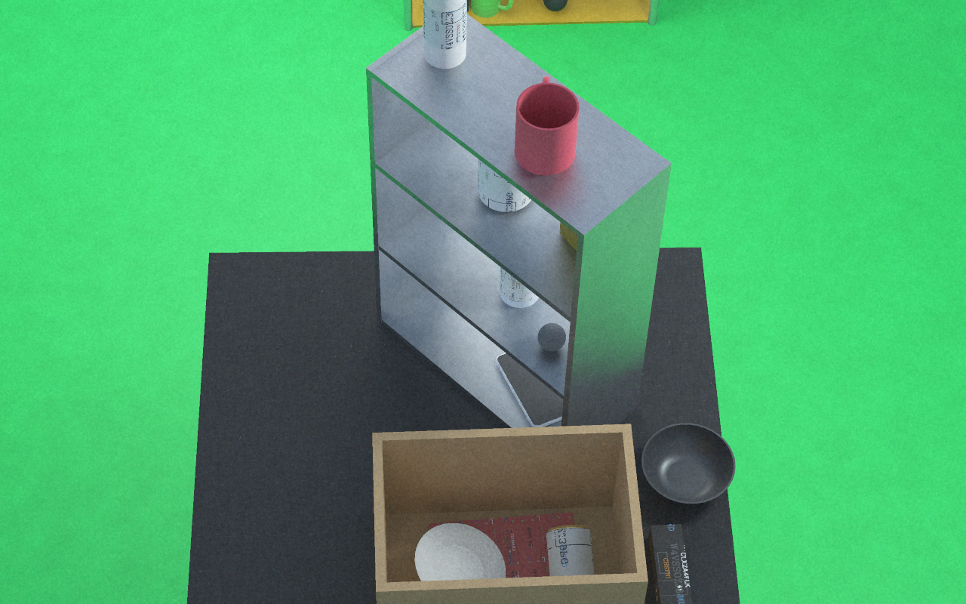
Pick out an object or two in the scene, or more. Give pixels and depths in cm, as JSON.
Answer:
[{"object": "plate", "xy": [457, 554], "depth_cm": 311.5}, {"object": "ball", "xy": [552, 337], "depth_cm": 309.6}]

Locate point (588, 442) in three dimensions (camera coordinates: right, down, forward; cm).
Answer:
(15.5, 20.6, 305.5)

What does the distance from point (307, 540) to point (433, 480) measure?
8.78 inches

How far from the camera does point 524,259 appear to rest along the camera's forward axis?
297.6cm

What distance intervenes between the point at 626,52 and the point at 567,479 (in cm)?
184.3

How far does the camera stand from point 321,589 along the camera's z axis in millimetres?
3126

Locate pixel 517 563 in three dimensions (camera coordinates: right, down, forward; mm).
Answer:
(52, 394, 3126)

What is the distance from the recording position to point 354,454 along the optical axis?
326.5cm

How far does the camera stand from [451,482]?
10.272 feet

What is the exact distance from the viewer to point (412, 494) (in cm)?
315.3

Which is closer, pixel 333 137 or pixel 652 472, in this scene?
pixel 652 472

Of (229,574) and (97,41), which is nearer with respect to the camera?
(229,574)

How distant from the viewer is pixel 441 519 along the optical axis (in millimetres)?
3196

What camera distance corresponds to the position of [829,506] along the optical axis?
13.370 feet

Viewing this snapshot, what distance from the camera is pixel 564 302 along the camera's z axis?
115.48 inches

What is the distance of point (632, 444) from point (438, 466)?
29.3cm

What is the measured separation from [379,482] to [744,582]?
1219 mm

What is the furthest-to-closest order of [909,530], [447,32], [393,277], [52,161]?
[52,161] → [909,530] → [393,277] → [447,32]
